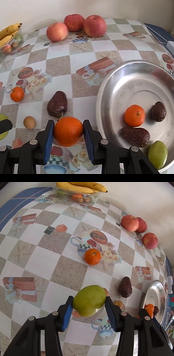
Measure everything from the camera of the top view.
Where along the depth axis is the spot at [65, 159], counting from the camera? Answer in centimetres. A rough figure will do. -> ~15 centimetres
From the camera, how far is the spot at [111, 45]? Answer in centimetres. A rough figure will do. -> ~28 centimetres
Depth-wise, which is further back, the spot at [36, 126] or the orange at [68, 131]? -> The spot at [36, 126]
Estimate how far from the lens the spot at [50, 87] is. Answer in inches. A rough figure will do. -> ~9 inches
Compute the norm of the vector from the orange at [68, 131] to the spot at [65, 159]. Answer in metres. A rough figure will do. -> ~0.09 metres
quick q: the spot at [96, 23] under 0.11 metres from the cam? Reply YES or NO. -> NO
